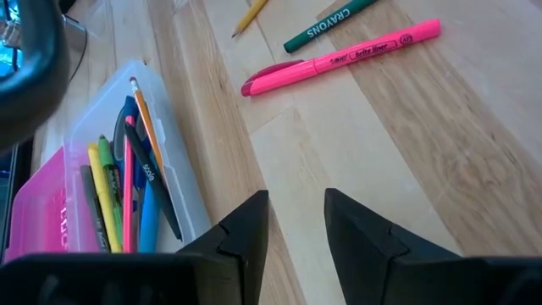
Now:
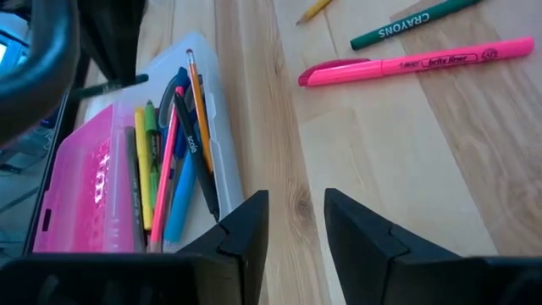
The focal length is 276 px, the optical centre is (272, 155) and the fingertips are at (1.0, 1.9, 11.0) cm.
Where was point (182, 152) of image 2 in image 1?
[142, 182]
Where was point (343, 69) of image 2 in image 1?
[281, 73]
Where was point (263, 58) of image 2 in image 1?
[207, 74]
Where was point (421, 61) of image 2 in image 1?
[348, 54]
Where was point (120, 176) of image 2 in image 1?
[82, 218]
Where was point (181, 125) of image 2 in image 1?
[136, 155]
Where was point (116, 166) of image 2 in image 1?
[76, 208]
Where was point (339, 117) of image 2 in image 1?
[285, 120]
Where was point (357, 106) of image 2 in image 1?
[300, 106]
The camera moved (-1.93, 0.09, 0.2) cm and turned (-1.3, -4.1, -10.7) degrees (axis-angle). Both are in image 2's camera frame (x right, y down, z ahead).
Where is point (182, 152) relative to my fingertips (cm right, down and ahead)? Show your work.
Match in image 1: (142, 182)
Lens distortion: small
With the camera's turn undone = (142, 182) rotated by (1.3, 4.1, 10.7) degrees = (163, 153)
Disparity in x = 163 - 182 = -19 px
Pixels from centre = 163 - 272 = -109 px
Depth = (focal length * move right - pixels from centre * move ahead) / disparity = (276 * (-1.93) - (-109) * 0.2) / (-19) = (-532.68 - (-21.8)) / (-19) = -510.88 / (-19) = 26.9 cm
Right of the camera = (x - centre x) * depth / focal length = (182 - 272) * 26.9 / 276 = -8.8 cm
Down from the camera = (y - centre y) * depth / focal length = (152 - 155) * 26.9 / 276 = -0.3 cm
From the fingertips = (right, down, depth) - fingertips = (-8.8, -0.3, 26.9) - (1.0, 1.9, 11.0) = (-9.8, -2.2, 15.9) cm
Would the fingertips close on that exact spot? no
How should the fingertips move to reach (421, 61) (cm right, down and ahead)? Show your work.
Match in image 1: (348, 54)
Lens distortion: small
With the camera's turn undone = (348, 54) rotated by (1.3, 4.1, 10.7) degrees = (389, 63)
Disparity in x = 389 - 421 = -32 px
Pixels from centre = 389 - 272 = 117 px
Depth = (focal length * move right - pixels from centre * move ahead) / disparity = (276 * (-1.93) - 117 * 0.2) / (-32) = (-532.68 - 23.4) / (-32) = -556.08 / (-32) = 17.4 cm
Right of the camera = (x - centre x) * depth / focal length = (421 - 272) * 17.4 / 276 = 9.4 cm
Down from the camera = (y - centre y) * depth / focal length = (61 - 155) * 17.4 / 276 = -5.9 cm
From the fingertips = (right, down, depth) - fingertips = (9.4, -5.9, 17.4) - (1.0, 1.9, 11.0) = (8.4, -7.8, 6.4) cm
Would the fingertips close on that exact spot? no
